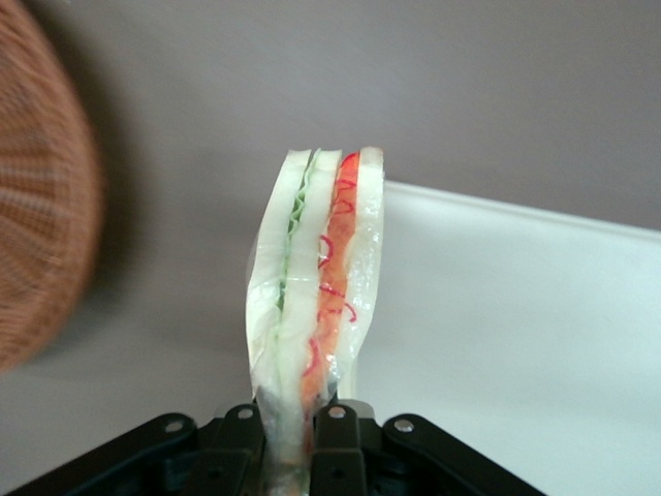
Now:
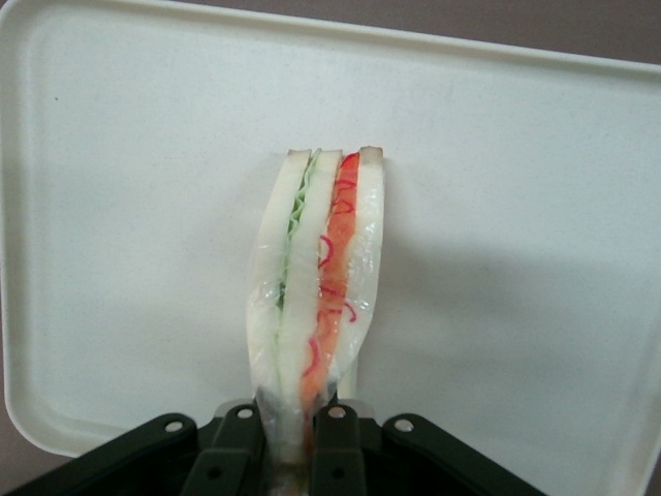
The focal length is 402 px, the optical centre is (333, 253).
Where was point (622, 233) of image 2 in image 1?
out of view
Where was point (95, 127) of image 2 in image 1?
hidden
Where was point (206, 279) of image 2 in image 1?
[437, 377]
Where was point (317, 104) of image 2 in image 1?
[543, 263]
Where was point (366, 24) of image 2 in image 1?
[587, 211]
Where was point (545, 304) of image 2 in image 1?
out of view
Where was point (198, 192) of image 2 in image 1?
[442, 317]
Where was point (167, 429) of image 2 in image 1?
on the gripper
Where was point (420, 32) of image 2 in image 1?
[626, 219]
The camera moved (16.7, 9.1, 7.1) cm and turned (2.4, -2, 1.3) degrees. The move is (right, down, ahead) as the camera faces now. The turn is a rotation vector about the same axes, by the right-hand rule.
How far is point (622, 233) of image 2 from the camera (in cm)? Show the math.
Match in image 1: out of view, so can't triangulate
Depth ~ 20.5 cm
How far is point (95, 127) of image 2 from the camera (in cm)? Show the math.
Match in image 1: hidden, so can't triangulate
Depth ~ 21.8 cm
